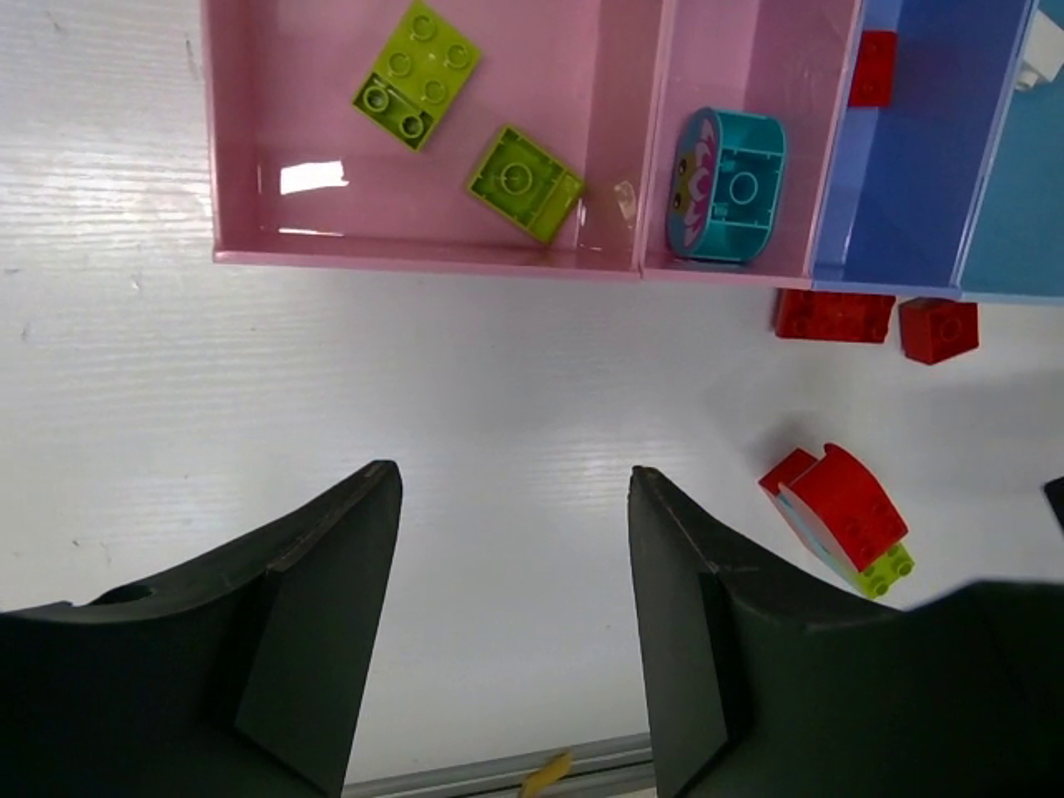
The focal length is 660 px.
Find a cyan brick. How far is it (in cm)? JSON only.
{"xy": [727, 183], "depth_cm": 27.3}
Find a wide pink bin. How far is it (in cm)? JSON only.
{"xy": [266, 133], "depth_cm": 26.6}
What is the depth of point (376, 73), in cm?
25.3
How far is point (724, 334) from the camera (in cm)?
34.4
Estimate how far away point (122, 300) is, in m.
0.277
